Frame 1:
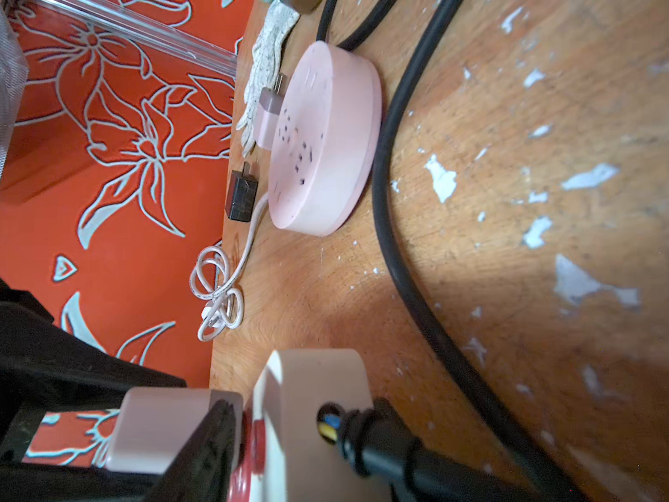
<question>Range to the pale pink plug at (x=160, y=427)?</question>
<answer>about 99 millimeters</answer>
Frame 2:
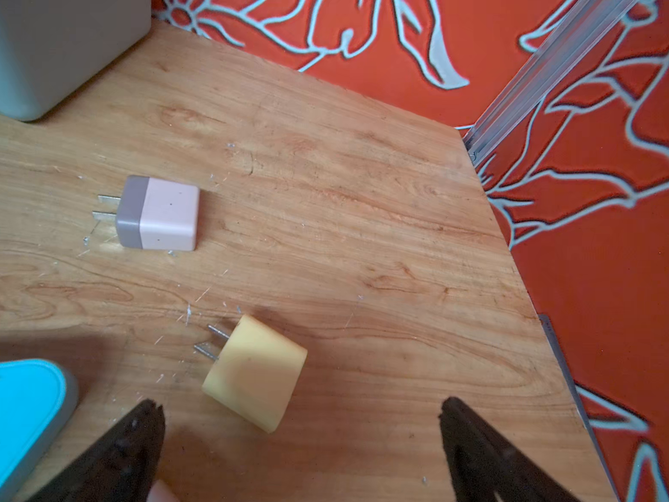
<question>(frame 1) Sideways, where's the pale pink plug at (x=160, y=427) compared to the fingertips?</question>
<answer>left by 49 millimeters</answer>
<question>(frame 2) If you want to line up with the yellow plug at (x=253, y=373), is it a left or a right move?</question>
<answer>left</answer>
